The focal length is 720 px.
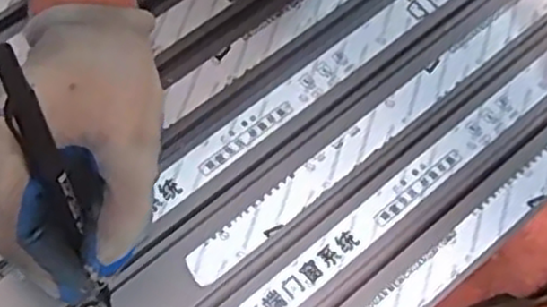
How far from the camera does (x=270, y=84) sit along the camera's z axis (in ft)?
1.451

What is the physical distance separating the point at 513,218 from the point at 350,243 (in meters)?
0.098

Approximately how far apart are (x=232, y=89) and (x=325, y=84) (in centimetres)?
5.7

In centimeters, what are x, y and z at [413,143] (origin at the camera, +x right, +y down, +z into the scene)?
(8.1, -0.5, 44.4)

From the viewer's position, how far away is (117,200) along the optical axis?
1.032 ft

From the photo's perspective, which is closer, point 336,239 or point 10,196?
point 10,196

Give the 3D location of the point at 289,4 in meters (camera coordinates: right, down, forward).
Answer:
(0.008, -0.093, 0.466)

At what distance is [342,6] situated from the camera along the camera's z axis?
0.471 meters

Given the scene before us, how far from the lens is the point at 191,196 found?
15.81 inches

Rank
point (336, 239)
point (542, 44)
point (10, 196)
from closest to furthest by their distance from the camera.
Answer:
point (10, 196), point (336, 239), point (542, 44)

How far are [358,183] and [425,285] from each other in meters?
0.068

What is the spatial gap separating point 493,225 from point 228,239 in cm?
15.3

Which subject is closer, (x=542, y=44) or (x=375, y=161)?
(x=375, y=161)

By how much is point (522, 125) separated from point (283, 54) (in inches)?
5.91

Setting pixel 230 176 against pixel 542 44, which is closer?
pixel 230 176

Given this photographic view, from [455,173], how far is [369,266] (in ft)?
0.260

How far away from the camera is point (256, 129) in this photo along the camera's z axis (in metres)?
0.426

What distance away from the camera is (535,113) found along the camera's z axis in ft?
1.536

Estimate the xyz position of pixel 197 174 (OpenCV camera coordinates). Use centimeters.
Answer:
(-4.4, 1.2, 40.8)

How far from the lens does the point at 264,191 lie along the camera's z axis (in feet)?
1.351

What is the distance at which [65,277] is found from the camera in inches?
12.54

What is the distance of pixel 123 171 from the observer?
31.7cm

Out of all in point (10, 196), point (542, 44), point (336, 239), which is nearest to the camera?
point (10, 196)
